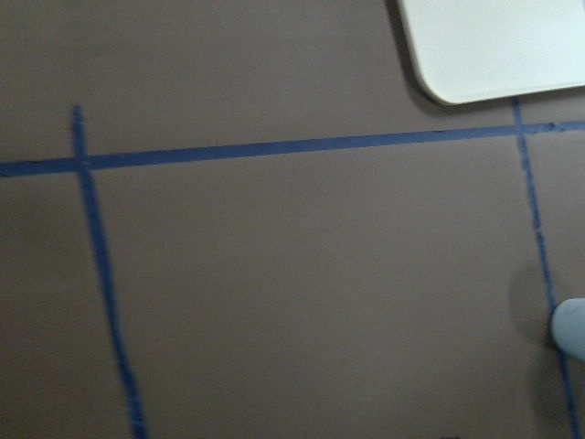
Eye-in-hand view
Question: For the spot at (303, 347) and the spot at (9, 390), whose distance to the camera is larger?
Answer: It would be the spot at (303, 347).

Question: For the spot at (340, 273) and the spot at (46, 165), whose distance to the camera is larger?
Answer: It would be the spot at (340, 273).

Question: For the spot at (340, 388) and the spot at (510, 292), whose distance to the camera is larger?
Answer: It would be the spot at (510, 292).

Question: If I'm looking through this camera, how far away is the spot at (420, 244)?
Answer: 14.9 inches, roughly.

